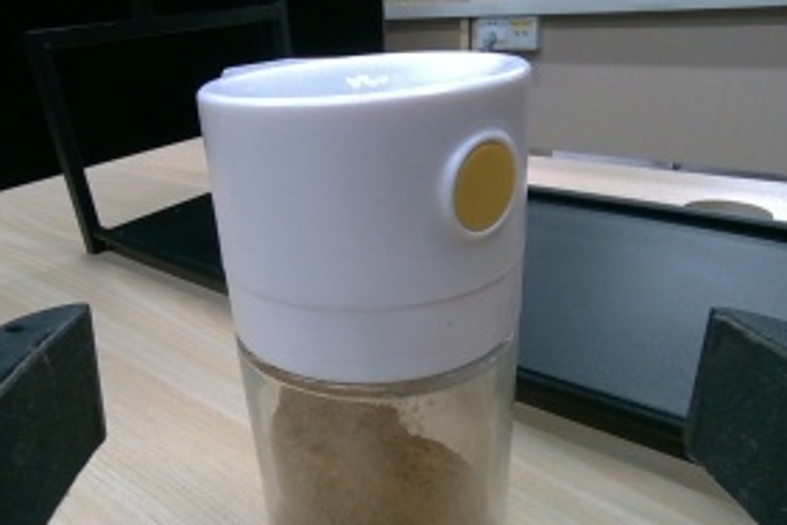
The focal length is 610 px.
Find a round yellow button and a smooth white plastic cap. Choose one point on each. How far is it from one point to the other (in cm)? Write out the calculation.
Round yellow button: pixel (484, 182), depth ≈ 10.6 cm
Smooth white plastic cap: pixel (366, 146), depth ≈ 10.0 cm
Difference in the image plane ≈ 2.1 cm
Depth difference = 10.6 − 10.0 = 0.6 cm
Distance = √(difference in the image plane² + depth difference²) = √(2.1² + 0.6²) = 2.2 cm
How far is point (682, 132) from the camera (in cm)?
150.0
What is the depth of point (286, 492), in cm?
14.5
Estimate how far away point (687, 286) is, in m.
0.297
